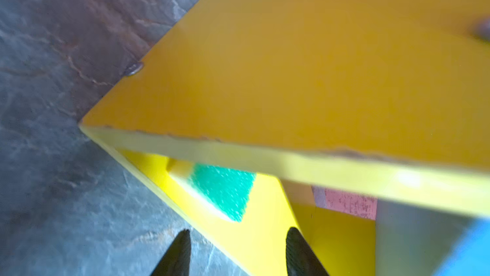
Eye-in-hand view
Q1. Should the TCP slide left or right to align with the sponge?
[a] right [b] left
A1. b

Q2. fingertips to the sponge, forward component along the gripper's pointing direction only?
[a] 0.064m [b] 0.045m
A2. b

